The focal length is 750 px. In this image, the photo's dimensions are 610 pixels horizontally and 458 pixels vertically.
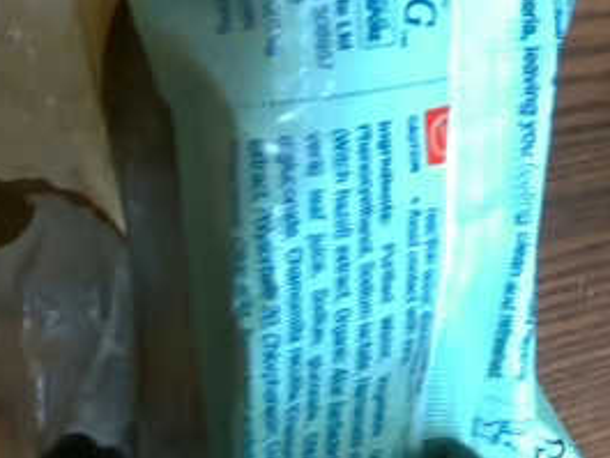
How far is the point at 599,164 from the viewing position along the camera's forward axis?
163 millimetres

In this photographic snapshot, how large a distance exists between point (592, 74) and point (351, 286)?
0.111 meters

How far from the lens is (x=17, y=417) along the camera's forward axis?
0.094 metres

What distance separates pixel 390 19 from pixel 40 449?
0.068 metres

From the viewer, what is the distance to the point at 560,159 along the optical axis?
0.159m

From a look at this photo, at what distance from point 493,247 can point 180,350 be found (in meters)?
0.034

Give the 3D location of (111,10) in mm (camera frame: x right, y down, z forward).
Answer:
(-19, -21, 71)

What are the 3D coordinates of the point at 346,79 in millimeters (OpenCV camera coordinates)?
(3, -12, 62)

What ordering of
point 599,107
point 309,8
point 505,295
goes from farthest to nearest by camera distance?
point 599,107 → point 505,295 → point 309,8

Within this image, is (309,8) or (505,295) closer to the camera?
(309,8)

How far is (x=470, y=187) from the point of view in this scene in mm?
74

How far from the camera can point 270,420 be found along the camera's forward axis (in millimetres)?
67

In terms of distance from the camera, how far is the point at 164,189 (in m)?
0.075

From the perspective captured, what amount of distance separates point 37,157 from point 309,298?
0.037 m

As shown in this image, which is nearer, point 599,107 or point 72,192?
point 72,192

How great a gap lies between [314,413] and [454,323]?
0.058ft

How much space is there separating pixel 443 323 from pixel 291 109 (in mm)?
28

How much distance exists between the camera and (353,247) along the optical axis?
0.066 m

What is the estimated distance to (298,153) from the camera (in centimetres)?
6.2

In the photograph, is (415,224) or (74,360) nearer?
(415,224)

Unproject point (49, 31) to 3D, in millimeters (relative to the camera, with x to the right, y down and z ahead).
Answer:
(-26, -20, 73)

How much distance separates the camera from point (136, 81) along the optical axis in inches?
2.82

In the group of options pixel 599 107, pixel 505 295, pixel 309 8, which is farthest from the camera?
pixel 599 107
